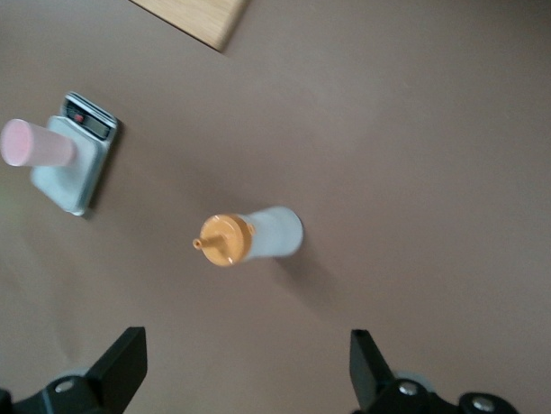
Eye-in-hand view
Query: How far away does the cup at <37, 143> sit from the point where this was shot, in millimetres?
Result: approximately 560 millimetres
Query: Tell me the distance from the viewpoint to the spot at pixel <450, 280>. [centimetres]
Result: approximately 41.6 centimetres
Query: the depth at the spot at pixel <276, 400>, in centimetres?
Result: approximately 50.9 centimetres
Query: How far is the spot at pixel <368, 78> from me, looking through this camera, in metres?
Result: approximately 0.455 metres
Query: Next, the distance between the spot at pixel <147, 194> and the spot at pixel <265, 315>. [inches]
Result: approximately 11.5 inches
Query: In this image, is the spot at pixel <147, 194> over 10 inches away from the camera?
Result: yes
